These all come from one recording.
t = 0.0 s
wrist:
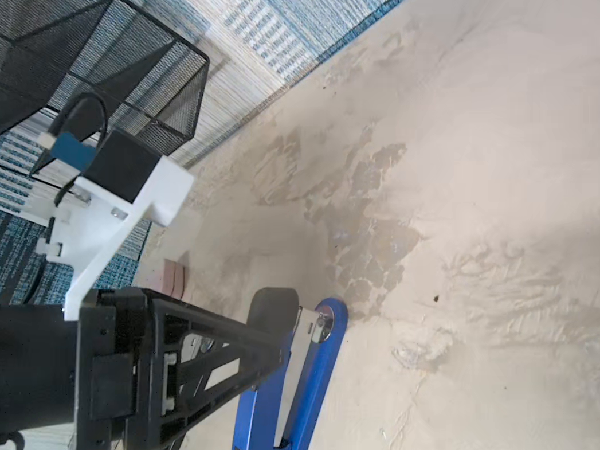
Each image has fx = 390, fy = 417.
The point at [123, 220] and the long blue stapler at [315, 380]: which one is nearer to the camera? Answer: The point at [123, 220] is the nearer one.
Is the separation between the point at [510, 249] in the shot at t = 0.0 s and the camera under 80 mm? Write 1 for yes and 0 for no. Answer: 0
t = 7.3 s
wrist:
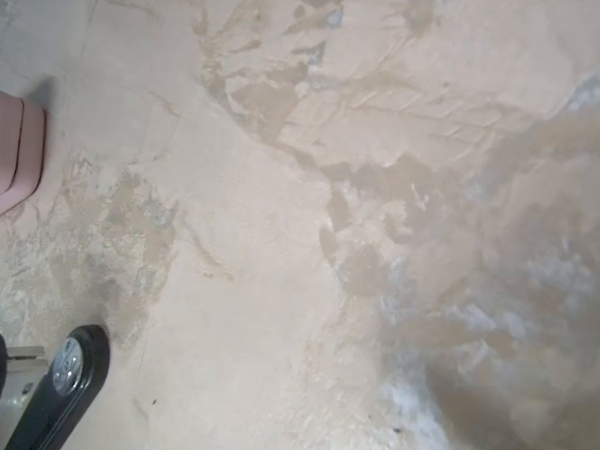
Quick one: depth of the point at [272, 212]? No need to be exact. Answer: Maybe 172 mm.
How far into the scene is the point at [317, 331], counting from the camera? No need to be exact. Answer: 144 mm from the camera.
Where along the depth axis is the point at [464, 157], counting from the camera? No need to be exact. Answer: 122 mm.
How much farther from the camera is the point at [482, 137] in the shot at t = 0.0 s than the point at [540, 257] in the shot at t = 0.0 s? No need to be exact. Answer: 66 mm.
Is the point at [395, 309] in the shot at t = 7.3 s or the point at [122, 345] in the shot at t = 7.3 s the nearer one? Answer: The point at [395, 309] in the shot at t = 7.3 s is nearer.
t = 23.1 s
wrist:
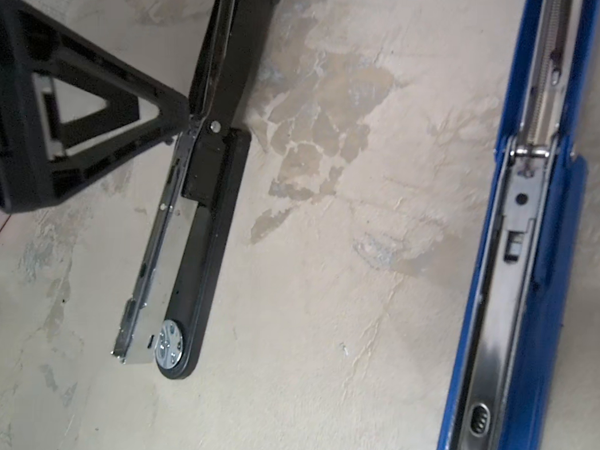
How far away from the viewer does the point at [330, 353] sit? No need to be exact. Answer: It's roughly 188 mm from the lens.
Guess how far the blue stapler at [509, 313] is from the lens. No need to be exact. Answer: Around 116 mm.
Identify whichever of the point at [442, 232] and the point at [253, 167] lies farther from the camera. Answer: The point at [253, 167] sits farther back.
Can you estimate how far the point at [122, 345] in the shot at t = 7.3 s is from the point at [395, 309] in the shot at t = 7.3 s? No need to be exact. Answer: About 159 mm, straight-line.
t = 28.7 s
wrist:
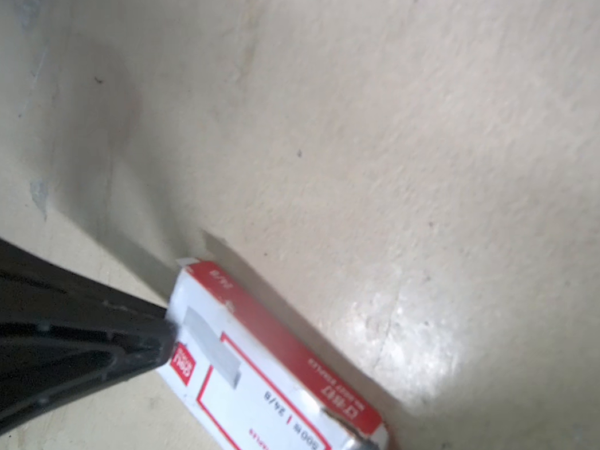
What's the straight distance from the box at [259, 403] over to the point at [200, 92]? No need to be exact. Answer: approx 87 mm
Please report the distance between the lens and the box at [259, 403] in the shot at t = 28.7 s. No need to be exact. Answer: 105 mm, roughly.
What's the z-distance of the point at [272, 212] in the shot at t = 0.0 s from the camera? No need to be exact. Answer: Looks like 453 mm.
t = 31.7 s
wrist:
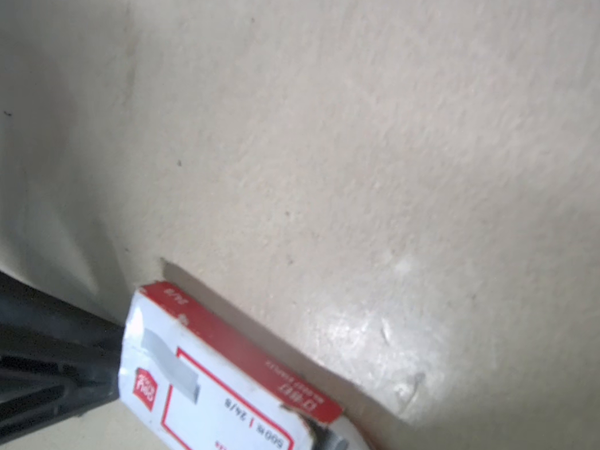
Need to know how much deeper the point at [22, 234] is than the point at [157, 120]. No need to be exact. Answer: 54 mm more distance.
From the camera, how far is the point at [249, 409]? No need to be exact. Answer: Around 99 mm.
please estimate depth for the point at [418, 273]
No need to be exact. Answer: It's about 82 mm away.
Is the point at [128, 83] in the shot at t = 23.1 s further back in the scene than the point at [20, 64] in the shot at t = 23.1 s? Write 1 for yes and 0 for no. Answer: 1
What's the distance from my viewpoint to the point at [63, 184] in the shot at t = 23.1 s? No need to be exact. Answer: Looks like 174 mm.
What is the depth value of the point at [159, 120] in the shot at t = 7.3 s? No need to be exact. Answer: The camera is 241 mm from the point at [159, 120] in the shot at t = 7.3 s.
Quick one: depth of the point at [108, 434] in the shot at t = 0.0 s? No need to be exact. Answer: It's 182 mm away.
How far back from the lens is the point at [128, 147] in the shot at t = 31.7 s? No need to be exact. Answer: The depth is 137 mm.
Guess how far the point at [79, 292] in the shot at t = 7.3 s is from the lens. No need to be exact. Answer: Its depth is about 258 mm.
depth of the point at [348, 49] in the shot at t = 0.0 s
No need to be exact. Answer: The camera is 463 mm from the point at [348, 49] in the shot at t = 0.0 s.
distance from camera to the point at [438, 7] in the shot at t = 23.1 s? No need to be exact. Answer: Somewhere near 183 mm.
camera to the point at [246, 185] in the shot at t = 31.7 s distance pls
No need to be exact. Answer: Looks like 110 mm.
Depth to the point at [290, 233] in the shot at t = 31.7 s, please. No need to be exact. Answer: About 102 mm from the camera.
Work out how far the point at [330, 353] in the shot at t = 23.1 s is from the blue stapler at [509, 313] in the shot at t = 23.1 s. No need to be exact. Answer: Somewhere around 96 mm.
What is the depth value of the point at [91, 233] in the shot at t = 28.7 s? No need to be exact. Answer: 175 mm or so.
